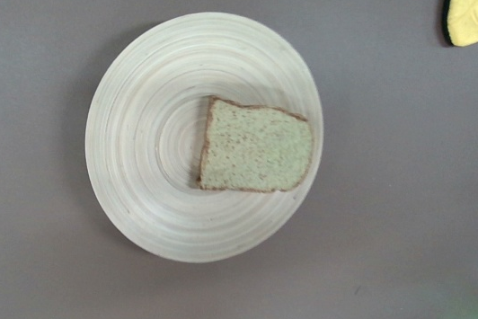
Accounting for perspective, the smaller of the plate at x=147, y=113 and the bread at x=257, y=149 is the bread.
the location of the bread at x=257, y=149 relative to the plate at x=147, y=113, in camera left/right, up/down, forward/back: 137 mm right, 38 mm down and 32 mm forward
